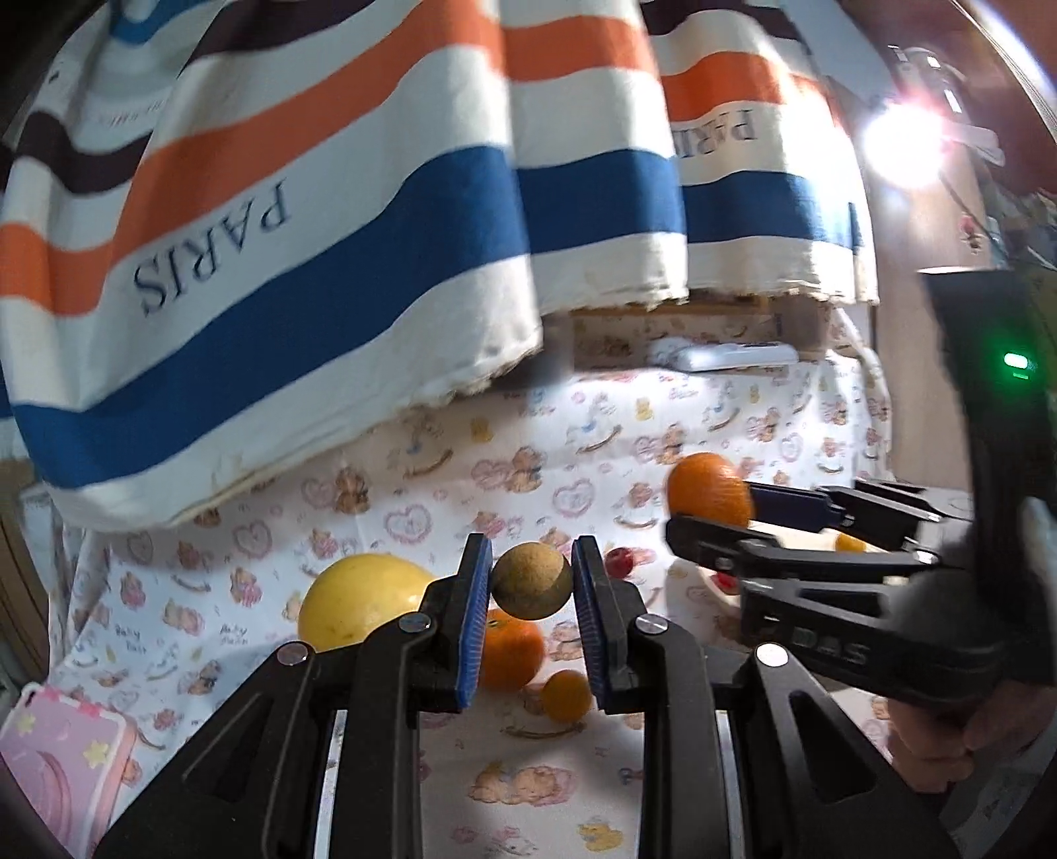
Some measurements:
<question>To reach the striped towel at <277, 224> from the image centre, should the gripper move towards or away from the image's right edge?</question>
<answer>away from</answer>
<question>Turn this picture through a half turn: is the mandarin at <702, 487> then on the right or left of it?</question>
<answer>left</answer>
<question>After exchanging the positions of the small round brown fruit at <530, 583> and the mandarin at <702, 487>, would the camera see the mandarin at <702, 487> as the more distant of the two?</question>
<answer>no</answer>
